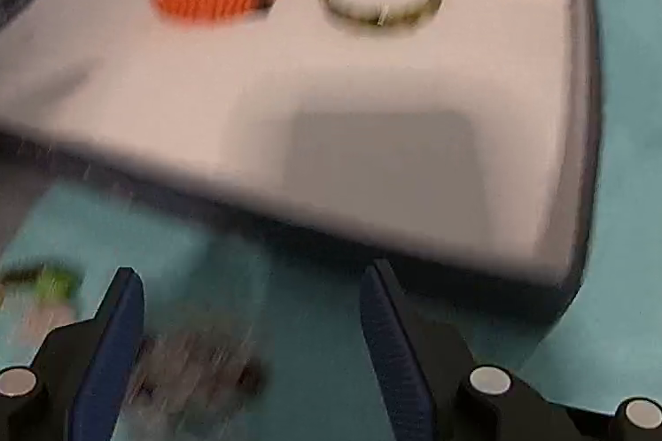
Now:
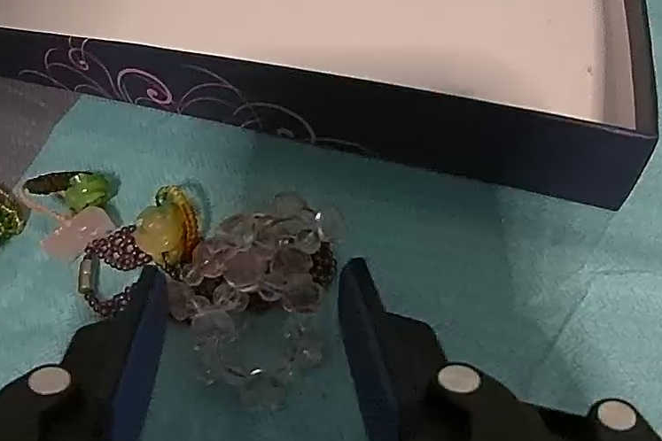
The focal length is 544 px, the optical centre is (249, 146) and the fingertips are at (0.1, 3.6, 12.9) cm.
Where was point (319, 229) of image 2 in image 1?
[248, 346]
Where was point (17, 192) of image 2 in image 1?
out of view
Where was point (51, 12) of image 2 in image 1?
[30, 91]
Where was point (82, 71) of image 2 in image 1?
[55, 161]
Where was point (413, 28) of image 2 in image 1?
[373, 127]
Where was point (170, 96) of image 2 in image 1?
[133, 190]
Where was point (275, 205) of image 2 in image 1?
[212, 320]
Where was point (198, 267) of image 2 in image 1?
[143, 366]
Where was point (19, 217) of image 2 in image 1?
out of view
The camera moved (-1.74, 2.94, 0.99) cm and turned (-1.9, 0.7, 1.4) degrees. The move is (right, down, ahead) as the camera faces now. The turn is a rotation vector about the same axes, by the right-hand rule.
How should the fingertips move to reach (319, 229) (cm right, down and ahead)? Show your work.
Match in image 1: (248, 346)
Lens distortion: too large to triangulate
Depth ≈ 13.1 cm
Right of the camera = (x - centre x) × depth / focal length = (319 - 249) × 13.1 / 544 = 1.7 cm
Down from the camera = (y - centre y) × depth / focal length = (229 - 146) × 13.1 / 544 = 2.0 cm
From the fingertips = (right, down, depth) - fingertips = (1.7, 2.0, 13.1) - (0.1, 3.6, 12.9) = (1.6, -1.6, 0.2) cm
If I closed now, would that point be between the fingertips? maybe
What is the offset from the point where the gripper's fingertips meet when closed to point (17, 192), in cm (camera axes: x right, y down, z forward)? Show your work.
Match in image 1: out of view, so can't triangulate
Depth ≈ 18.0 cm
Right of the camera ≈ -8.2 cm
Down from the camera ≈ 1.7 cm
From the fingertips = (right, down, depth) - fingertips = (-8.2, 1.7, 18.0) - (0.1, 3.6, 12.9) = (-8.3, -1.9, 5.1) cm
If I closed now, would that point be between the fingertips? no
